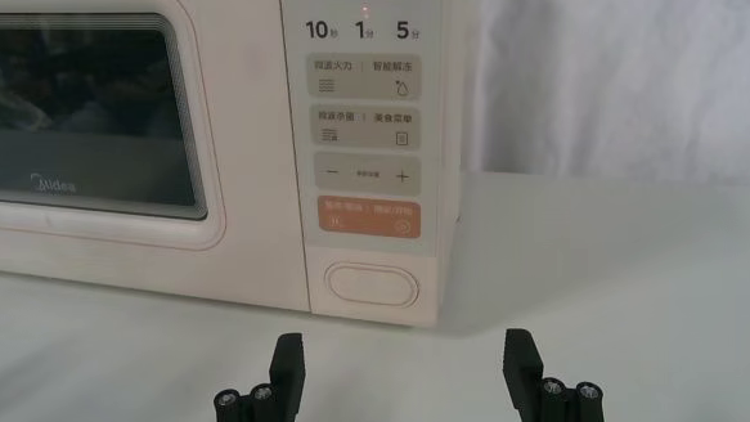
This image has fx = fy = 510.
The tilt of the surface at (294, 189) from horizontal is 89 deg.
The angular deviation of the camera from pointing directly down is 61 deg.
